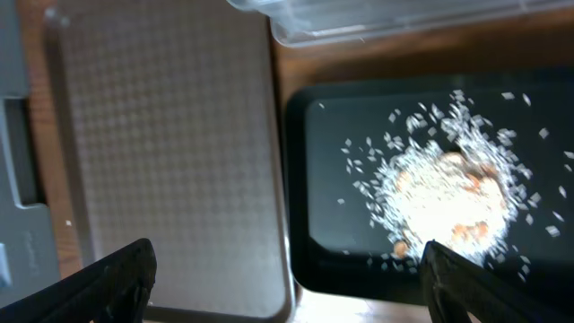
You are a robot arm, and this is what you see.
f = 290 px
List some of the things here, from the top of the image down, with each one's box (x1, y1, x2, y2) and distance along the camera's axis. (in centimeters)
1. gray baking tray: [46, 0, 294, 321]; 33.6 cm
2. black tray: [283, 68, 574, 314]; 29.5 cm
3. shredded white food pile: [353, 91, 532, 266]; 24.1 cm

